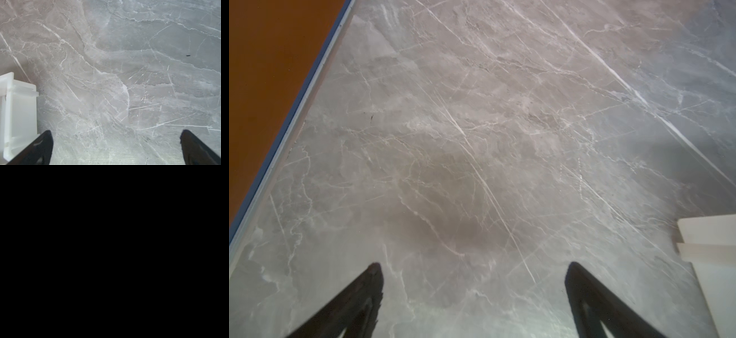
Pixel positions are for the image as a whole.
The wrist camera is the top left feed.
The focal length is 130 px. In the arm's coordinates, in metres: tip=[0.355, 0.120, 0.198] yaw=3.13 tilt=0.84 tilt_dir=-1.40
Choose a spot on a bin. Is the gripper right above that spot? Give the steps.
Bin: at (20, 110)
Spot straight below the gripper: (133, 122)
Offset right in the image ≈ -0.225 m
Offset up in the image ≈ 0.022 m
Image right, in the arm's axes = (cos(yaw), sin(yaw)) = (cos(3.13), sin(3.13)) = (-1.000, 0.012)
Image up, in the arm's axes = (-sin(yaw), cos(yaw)) = (-0.012, -1.000)
Move = offset right × image right + offset up × image up = -0.225 × (-1.000, 0.012) + 0.022 × (-0.012, -1.000) = (0.225, -0.025) m
New position = tip + move = (0.355, 0.120) + (0.225, -0.025) = (0.580, 0.095) m
Distance to move = √(0.225² + (-0.025)²) = 0.226 m
Lined up (within 0.02 m)? 0.226 ≥ 0.02, so no
